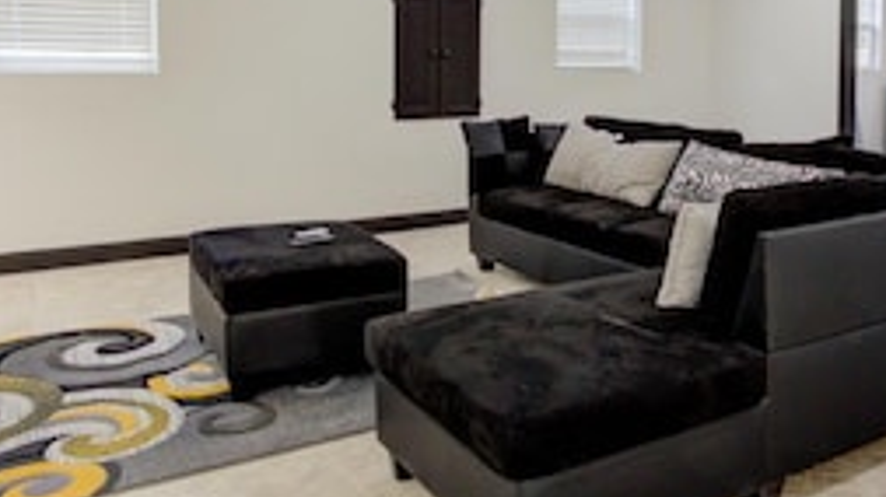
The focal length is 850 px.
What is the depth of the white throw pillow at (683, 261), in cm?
254.7
